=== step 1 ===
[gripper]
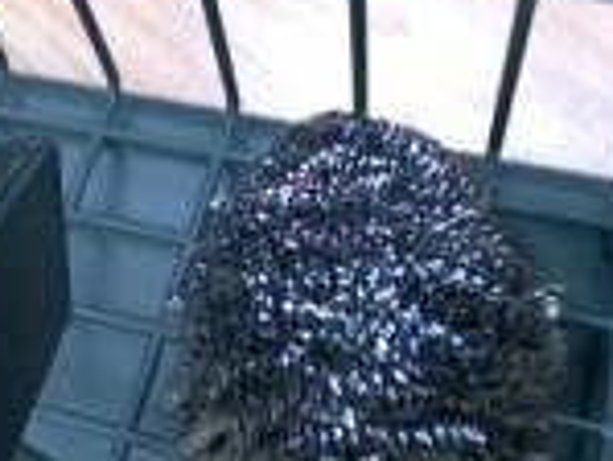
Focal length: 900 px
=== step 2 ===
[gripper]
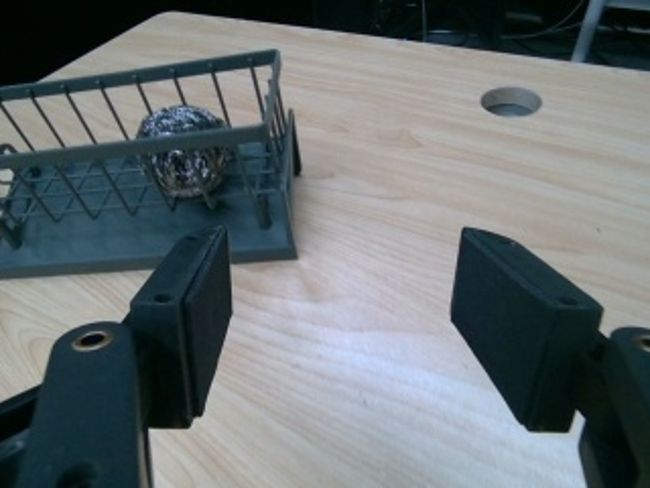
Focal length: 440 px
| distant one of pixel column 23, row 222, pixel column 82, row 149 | pixel column 23, row 222 |
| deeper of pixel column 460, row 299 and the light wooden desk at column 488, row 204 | the light wooden desk at column 488, row 204 |
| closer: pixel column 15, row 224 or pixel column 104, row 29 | pixel column 15, row 224 |
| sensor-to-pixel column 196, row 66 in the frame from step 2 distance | 0.287 metres |
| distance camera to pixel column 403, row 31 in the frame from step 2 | 1.758 metres |
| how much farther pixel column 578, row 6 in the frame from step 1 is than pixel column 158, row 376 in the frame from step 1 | 0.061 metres |
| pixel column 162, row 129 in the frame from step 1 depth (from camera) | 0.199 metres |
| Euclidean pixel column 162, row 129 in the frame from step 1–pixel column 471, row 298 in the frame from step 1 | 0.103 metres |
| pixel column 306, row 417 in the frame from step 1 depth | 0.113 metres |
